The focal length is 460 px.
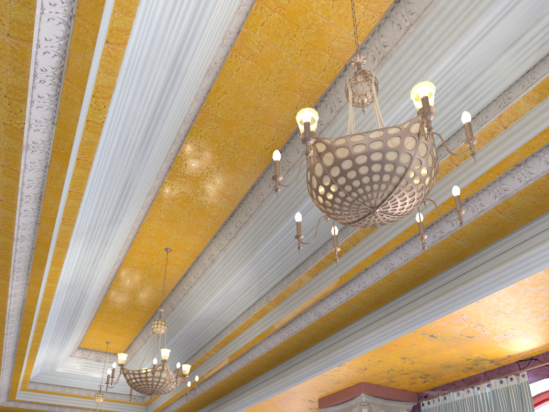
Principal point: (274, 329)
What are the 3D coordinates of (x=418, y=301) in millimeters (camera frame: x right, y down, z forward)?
(1515, -298, 4833)

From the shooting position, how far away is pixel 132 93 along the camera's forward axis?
11.4 feet

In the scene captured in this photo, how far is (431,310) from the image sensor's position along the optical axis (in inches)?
175

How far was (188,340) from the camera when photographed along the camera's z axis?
318 inches

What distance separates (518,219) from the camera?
12.9 feet

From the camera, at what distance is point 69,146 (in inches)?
130

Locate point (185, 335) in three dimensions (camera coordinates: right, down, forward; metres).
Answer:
(-1.52, 0.09, 7.88)

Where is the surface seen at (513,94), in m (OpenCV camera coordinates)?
(1.68, -1.65, 3.23)

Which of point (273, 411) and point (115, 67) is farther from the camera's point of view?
point (273, 411)

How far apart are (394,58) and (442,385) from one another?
4.35 m

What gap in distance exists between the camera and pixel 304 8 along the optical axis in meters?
3.43

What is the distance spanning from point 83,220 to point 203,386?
443cm

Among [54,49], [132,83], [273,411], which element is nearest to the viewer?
[54,49]

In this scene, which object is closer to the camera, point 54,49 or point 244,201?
point 54,49

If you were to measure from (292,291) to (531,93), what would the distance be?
126 inches

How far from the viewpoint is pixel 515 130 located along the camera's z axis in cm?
334

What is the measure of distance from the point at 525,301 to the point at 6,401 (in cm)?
983

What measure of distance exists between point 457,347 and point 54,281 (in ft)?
15.7

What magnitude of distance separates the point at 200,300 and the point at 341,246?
9.15ft

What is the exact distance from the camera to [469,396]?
5912mm

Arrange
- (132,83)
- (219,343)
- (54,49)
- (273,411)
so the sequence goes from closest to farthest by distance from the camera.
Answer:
(54,49) < (132,83) < (219,343) < (273,411)

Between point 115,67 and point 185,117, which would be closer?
point 115,67

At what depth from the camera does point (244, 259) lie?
18.9 feet
